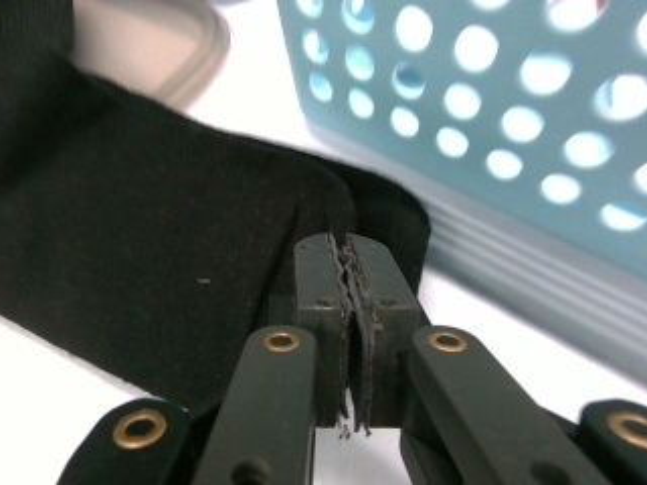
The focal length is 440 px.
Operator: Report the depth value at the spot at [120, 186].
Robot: 0.135 m.
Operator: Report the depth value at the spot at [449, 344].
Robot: 0.070 m.
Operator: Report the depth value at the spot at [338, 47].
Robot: 0.120 m.
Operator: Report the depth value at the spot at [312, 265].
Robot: 0.088 m.
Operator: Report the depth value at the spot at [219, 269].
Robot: 0.111 m.
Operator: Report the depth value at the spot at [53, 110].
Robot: 0.155 m.
